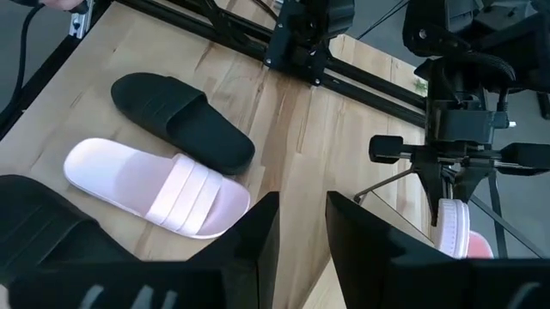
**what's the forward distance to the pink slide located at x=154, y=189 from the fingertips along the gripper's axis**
24.0 centimetres

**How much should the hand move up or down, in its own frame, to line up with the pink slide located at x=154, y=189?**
Down 11.9 centimetres

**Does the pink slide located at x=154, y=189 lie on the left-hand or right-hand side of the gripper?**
Left

